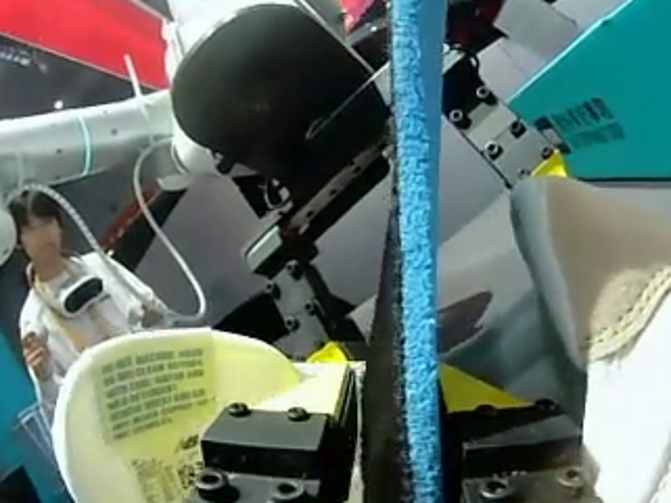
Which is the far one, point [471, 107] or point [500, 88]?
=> point [500, 88]
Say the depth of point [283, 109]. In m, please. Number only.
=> 0.170
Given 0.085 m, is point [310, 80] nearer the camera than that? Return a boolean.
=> False
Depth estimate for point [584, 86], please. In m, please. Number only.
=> 0.323
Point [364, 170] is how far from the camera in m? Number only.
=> 0.190
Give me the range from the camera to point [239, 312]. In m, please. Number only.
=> 2.698
